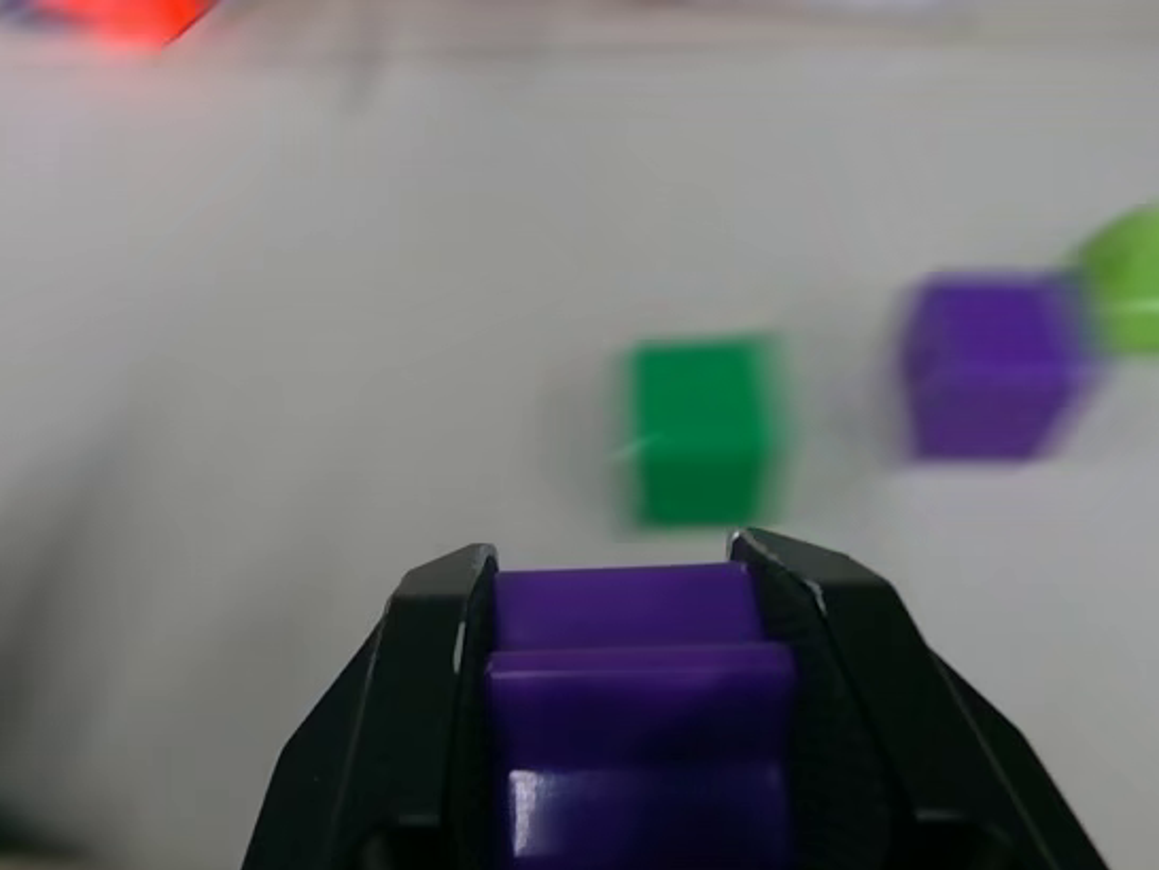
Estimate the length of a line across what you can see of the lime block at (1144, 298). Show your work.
Real size ≈ 3.2 cm
Endpoints: (1144, 209), (1144, 355)
Size in the image = 355 - 209 = 146 px
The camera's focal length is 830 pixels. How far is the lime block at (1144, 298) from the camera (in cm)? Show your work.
Depth = focal length × real size / size in the image = 830 × 3.2 / 146 = 18.2 cm
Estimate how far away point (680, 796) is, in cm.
7.3
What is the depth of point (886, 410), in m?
0.186
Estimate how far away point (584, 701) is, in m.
0.071
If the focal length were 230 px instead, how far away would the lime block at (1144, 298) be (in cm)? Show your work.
Depth = focal length × real size / size in the image = 230 × 3.2 / 146 = 5.0 cm
